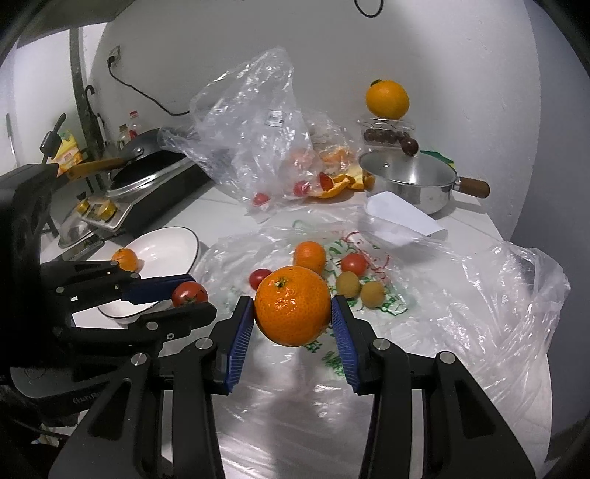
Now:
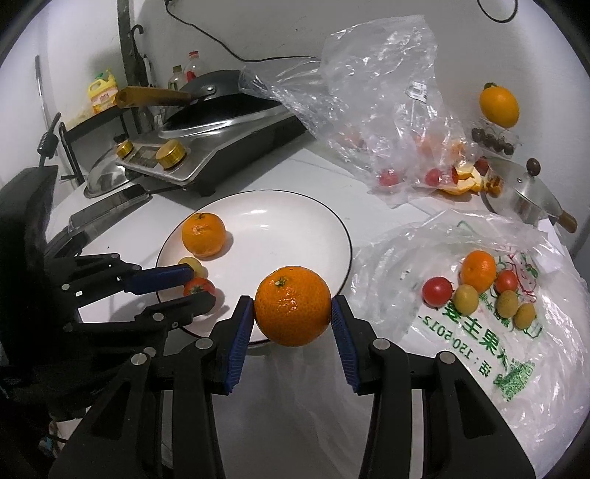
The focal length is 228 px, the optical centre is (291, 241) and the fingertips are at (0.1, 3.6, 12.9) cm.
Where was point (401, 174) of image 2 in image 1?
[268, 193]
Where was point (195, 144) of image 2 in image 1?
[124, 200]
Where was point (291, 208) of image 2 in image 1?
[171, 240]
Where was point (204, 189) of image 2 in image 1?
[135, 233]
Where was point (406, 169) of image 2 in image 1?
[270, 188]
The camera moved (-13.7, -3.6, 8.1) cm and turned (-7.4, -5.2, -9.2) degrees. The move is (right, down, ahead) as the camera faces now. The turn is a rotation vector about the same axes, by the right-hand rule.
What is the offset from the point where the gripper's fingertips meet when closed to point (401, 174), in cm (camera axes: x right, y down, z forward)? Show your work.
Same point in image 1: (268, 193)
Lens distortion: too large to triangulate
Depth by eye ≈ 27.1 cm
Right of the camera ≈ 14.8 cm
Down from the camera ≈ -9.0 cm
From the fingertips = (right, down, depth) - fingertips = (14.8, -9.0, 27.1) - (0.1, 3.6, 12.9) = (14.7, -12.6, 14.2) cm
Between the fingers? no
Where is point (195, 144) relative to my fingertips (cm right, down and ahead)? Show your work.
Same point in image 1: (124, 200)
Lens distortion: too large to triangulate
Depth by eye ≈ 27.5 cm
Right of the camera ≈ -13.3 cm
Down from the camera ≈ -13.4 cm
From the fingertips = (right, down, depth) - fingertips = (-13.3, -13.4, 27.5) - (0.1, 3.6, 12.9) = (-13.4, -17.0, 14.6) cm
Between the fingers? no
